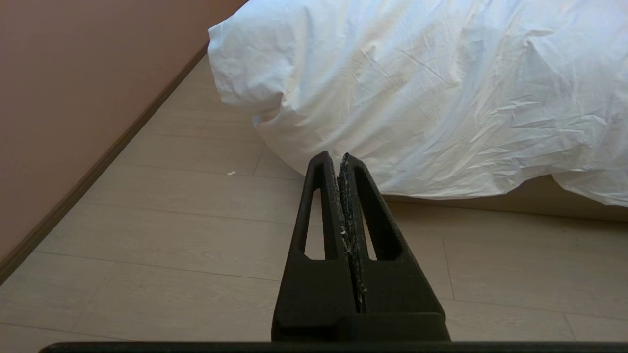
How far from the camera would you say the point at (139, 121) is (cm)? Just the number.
137.7

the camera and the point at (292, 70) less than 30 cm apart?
No

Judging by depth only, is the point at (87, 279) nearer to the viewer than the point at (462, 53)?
No

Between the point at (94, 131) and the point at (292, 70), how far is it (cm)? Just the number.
87.4

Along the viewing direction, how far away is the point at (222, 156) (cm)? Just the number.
125.5

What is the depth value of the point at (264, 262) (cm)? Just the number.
92.2

